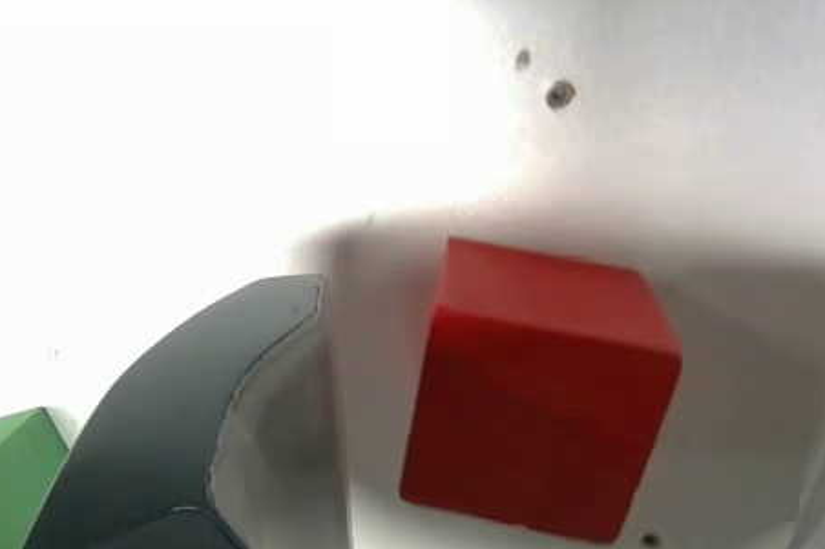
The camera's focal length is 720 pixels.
Q1. The red cube width?
A1. 1.5 inches.

Q2. Give me the depth of the red cube.
A2. 4.5 inches.

